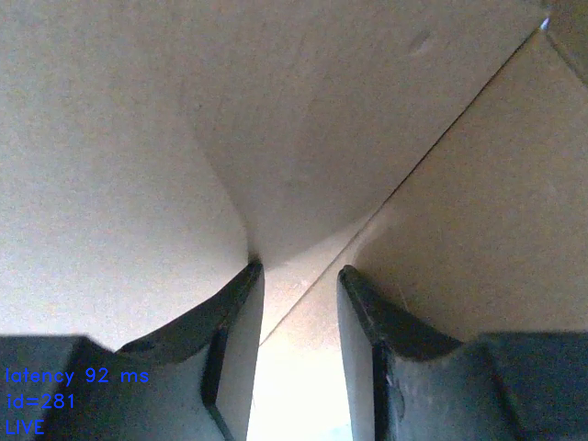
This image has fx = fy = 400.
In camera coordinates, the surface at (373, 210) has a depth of 138 mm.
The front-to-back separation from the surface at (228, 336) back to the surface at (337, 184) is 46 mm.
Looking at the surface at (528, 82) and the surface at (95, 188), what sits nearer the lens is the surface at (528, 82).
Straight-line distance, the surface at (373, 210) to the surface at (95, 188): 89 mm.
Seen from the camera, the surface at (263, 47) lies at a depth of 93 mm.
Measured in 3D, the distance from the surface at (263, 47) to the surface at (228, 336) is 65 mm.
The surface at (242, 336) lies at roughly 99 mm from the camera.
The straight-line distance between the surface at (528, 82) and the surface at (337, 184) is 59 mm.
